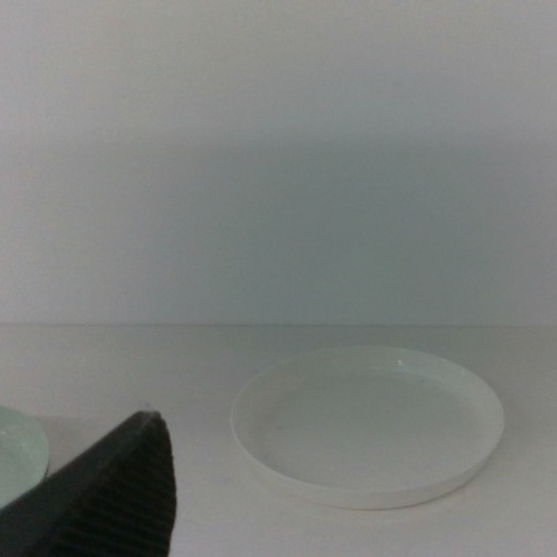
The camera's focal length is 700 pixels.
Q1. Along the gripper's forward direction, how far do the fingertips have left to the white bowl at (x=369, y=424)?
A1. About 0.334 m.

